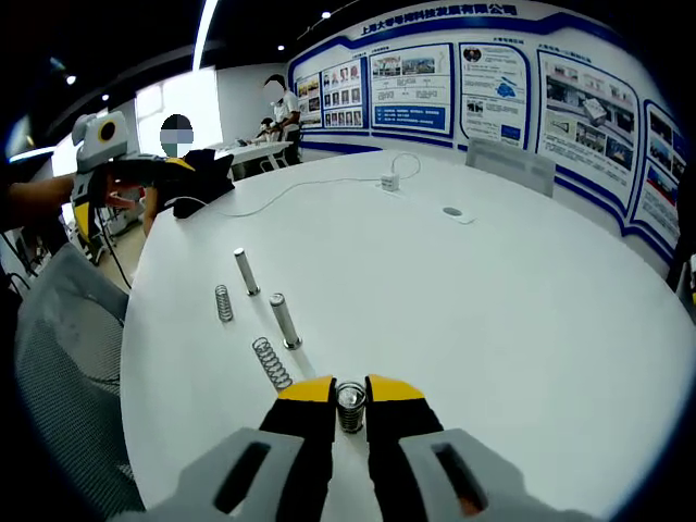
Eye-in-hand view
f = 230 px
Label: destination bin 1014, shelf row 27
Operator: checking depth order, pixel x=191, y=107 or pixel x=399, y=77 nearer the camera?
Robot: The closer one is pixel x=399, y=77.
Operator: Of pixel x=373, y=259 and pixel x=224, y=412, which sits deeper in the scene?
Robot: I think pixel x=373, y=259.
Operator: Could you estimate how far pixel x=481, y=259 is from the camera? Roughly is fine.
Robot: 0.29 meters, roughly.
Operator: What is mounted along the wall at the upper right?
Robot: It is a row of display panels with blue borders, text and pictures.
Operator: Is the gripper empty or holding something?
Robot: The gripper is holding a small metal object between its yellow-tipped fingers.
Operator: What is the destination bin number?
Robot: Bin 1014
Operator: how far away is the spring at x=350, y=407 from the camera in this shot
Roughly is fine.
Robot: It's about 0.10 meters away.
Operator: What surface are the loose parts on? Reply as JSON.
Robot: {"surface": "table", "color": "white"}
